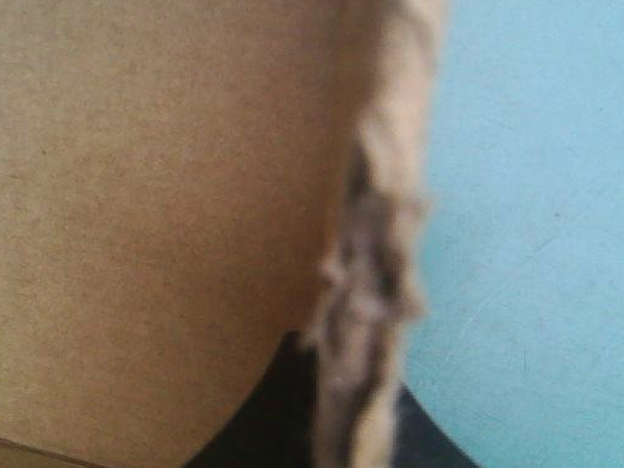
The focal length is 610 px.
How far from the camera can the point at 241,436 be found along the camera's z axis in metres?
0.082

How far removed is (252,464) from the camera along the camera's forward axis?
0.246 ft

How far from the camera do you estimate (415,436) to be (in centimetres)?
8.3

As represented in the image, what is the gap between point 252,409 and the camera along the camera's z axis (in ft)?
0.292

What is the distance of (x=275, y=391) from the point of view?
3.70 inches
